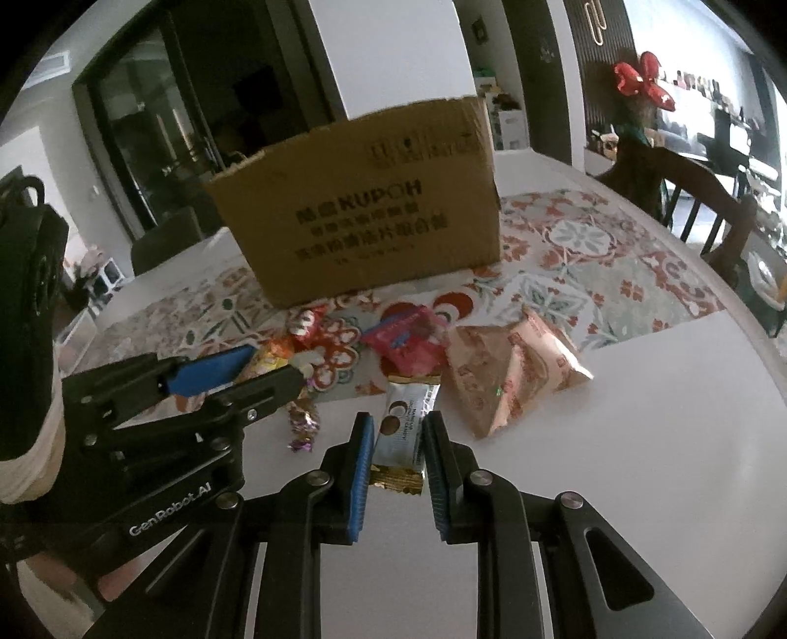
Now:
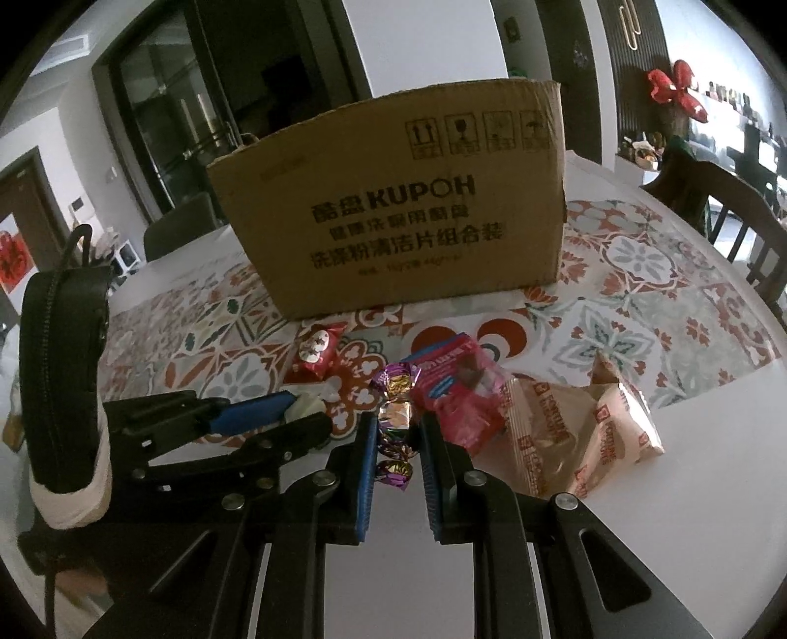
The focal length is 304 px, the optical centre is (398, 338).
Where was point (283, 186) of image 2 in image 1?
[272, 197]
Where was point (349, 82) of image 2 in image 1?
[320, 94]
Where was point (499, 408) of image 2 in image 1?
[444, 349]
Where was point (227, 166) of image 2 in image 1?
[224, 183]
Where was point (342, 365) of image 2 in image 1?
[325, 337]
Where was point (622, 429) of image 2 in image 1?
[538, 351]
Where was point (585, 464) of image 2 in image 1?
[509, 380]
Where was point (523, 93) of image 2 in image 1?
[454, 110]
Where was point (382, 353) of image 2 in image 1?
[357, 326]
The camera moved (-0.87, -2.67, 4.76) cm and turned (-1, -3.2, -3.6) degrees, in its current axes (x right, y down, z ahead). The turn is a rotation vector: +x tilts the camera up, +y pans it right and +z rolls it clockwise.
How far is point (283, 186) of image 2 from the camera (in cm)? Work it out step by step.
Same point in image 1: (272, 197)
Lens distortion: too large to triangulate
Estimated depth ≈ 16.3 cm
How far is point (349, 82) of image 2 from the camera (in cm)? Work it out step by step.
Same point in image 1: (320, 94)
Lens distortion: too large to triangulate
Estimated depth ≈ 100.1 cm
